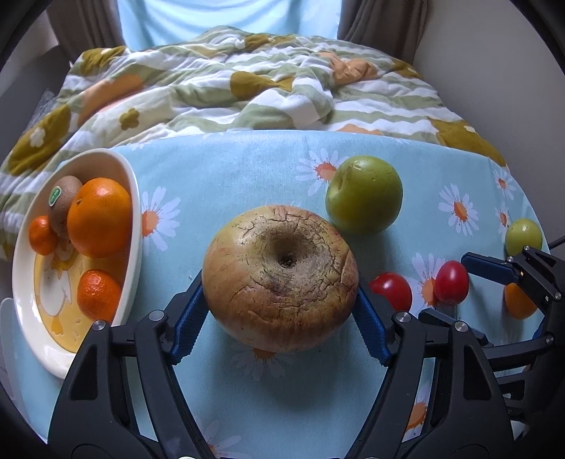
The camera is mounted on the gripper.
### When you look at this photo, can you tell me which of the two, pixel <401, 213> or pixel <265, 329>, is positioned farther away from the camera that took it?
Pixel <401, 213>.

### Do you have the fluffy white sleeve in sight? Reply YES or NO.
NO.

### Which is closer: the big russet apple, pixel <383, 176>?
The big russet apple.

### Point to a daisy-print tablecloth, then give the depth in centimetres.
<247, 170>, 18 cm

